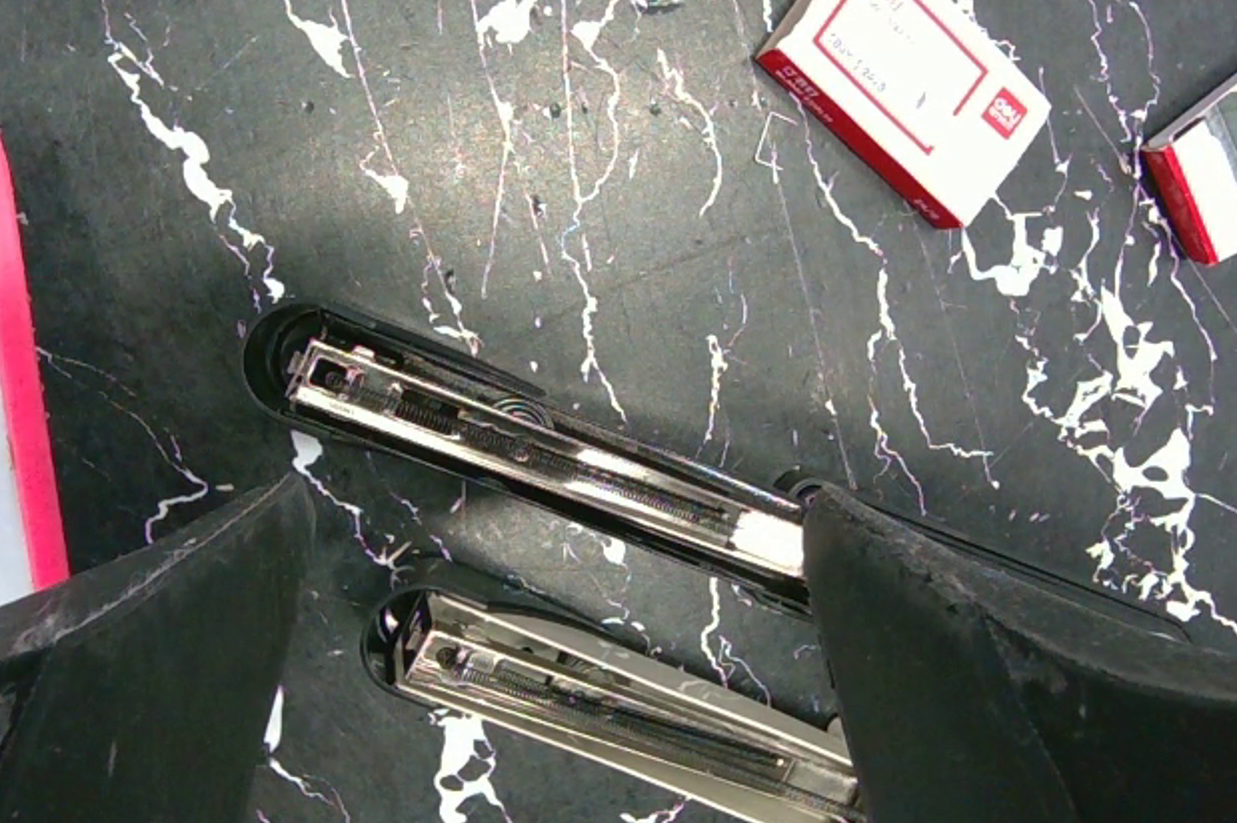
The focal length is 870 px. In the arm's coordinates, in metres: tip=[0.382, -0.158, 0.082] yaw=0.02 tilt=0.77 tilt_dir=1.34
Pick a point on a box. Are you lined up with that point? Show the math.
Box: pixel (876, 52)
Spot straight below the gripper: (506, 448)
Gap right in the image ~ 0.091 m
Gap up in the image ~ 0.091 m
Image right, in the arm's axes = (cos(yaw), sin(yaw)) = (cos(0.02), sin(0.02)) = (1.000, 0.020)
Image up, in the arm's axes = (-sin(yaw), cos(yaw)) = (-0.020, 1.000)
Move = gap right * image right + gap up * image up = 0.091 * (1.000, 0.020) + 0.091 * (-0.020, 1.000) = (0.089, 0.093) m
New position = tip + move = (0.382, -0.158) + (0.089, 0.093) = (0.471, -0.065) m
Distance to move = sqrt(0.089**2 + 0.093**2) = 0.129 m
Lined up (within 0.02 m)? 0.129 >= 0.02, so no
